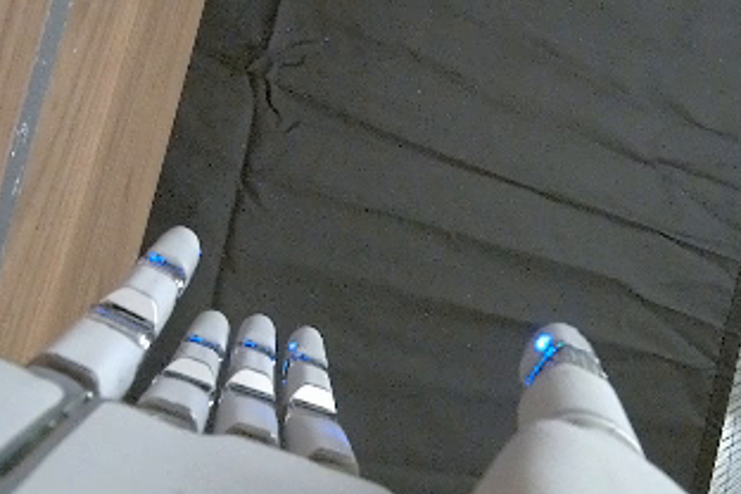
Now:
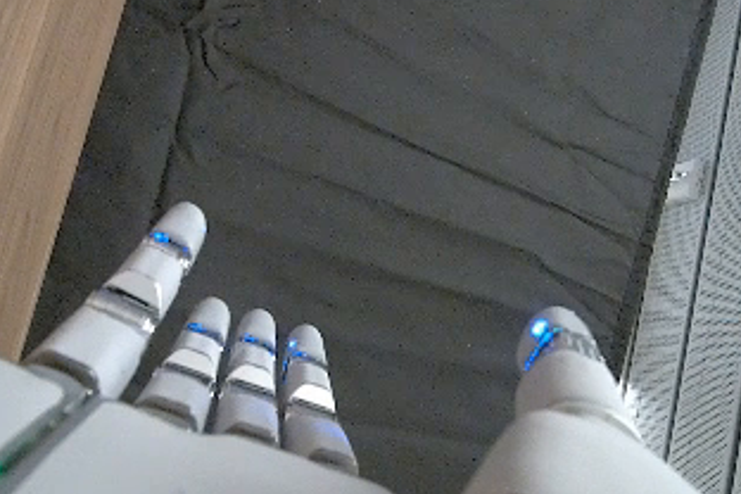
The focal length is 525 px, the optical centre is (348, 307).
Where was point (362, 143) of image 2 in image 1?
[431, 174]
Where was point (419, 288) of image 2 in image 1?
[496, 324]
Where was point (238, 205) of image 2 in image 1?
[306, 246]
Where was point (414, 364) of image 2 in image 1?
[494, 406]
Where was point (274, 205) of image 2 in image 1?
[342, 245]
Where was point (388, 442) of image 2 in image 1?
[468, 492]
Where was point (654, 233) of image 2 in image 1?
out of view
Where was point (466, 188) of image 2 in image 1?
[545, 215]
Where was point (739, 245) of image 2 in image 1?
out of view
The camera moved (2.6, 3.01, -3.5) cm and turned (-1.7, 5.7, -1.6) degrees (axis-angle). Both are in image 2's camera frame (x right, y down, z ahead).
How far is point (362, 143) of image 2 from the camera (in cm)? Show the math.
In image 1: (431, 174)
Lens distortion: small, but non-square pixels can throw off triangulation
Depth: about 72.0 cm
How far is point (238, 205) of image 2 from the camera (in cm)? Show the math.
In image 1: (306, 246)
Lens distortion: small, but non-square pixels can throw off triangulation
Depth: about 65.9 cm
